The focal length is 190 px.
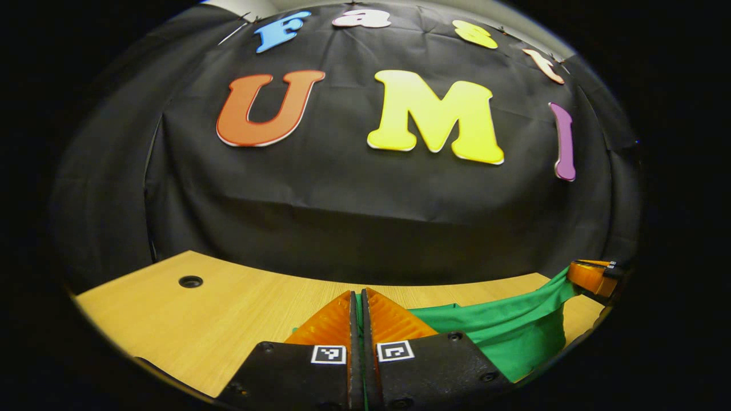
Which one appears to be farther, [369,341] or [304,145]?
[304,145]

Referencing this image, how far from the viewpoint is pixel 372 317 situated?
87mm

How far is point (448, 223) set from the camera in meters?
0.357

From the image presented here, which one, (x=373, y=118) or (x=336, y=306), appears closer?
(x=336, y=306)

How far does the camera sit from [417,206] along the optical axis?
34.8cm

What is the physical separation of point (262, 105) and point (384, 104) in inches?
11.53

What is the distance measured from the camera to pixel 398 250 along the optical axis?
360 millimetres

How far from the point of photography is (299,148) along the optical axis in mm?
330

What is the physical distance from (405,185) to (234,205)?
363mm

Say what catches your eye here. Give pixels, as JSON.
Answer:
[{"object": "wooden table", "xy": [228, 319]}, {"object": "green shirt", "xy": [502, 331]}]

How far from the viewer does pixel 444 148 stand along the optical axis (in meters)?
0.334

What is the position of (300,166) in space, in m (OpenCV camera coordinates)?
(-0.123, -0.091, 0.330)

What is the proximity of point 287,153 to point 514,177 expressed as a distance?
538 millimetres

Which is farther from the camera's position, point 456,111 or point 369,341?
point 456,111

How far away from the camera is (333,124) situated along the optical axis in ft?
1.092

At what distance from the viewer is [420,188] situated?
34.1 cm

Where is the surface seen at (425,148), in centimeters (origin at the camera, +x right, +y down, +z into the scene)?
(12.3, -13.6, 33.6)

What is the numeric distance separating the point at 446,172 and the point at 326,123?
0.270 meters
